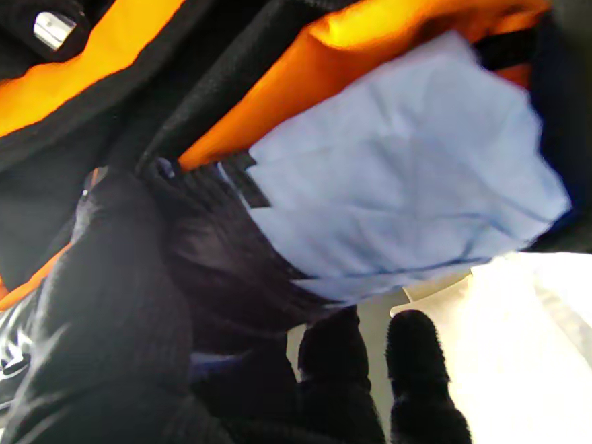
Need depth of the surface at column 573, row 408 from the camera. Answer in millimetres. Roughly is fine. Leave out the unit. 489
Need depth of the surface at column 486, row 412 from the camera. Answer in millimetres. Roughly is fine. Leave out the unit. 527
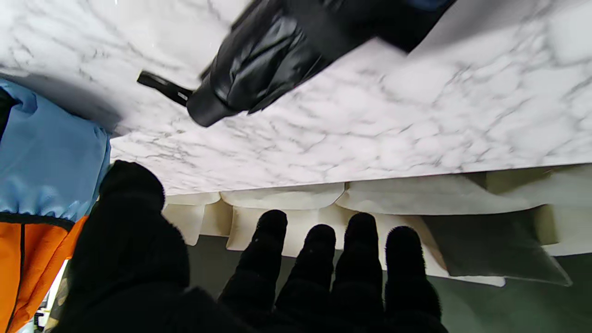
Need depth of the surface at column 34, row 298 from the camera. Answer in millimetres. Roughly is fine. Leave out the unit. 266
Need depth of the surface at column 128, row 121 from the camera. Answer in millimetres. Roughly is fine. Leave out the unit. 302
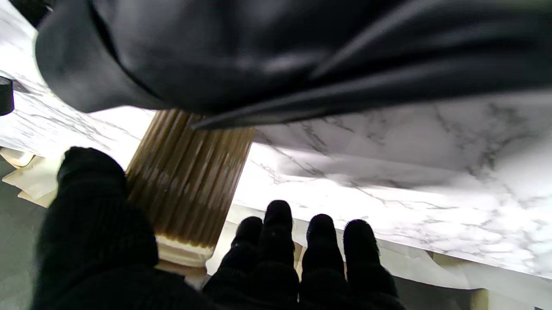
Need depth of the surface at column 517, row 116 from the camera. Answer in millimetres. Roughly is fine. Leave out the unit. 77
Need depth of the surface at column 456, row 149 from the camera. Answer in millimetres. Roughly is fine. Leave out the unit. 103
